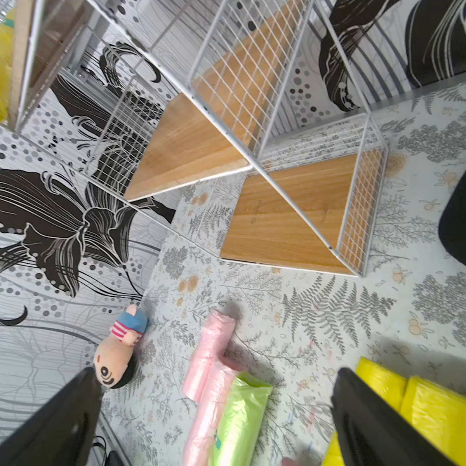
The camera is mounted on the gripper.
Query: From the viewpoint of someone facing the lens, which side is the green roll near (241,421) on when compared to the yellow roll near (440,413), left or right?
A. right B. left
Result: A
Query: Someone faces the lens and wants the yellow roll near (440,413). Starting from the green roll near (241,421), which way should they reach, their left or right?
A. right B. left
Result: B
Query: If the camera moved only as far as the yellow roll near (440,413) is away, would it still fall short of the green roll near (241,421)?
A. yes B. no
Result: A
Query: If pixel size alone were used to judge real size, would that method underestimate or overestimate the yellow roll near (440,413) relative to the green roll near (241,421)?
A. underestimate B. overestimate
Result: B
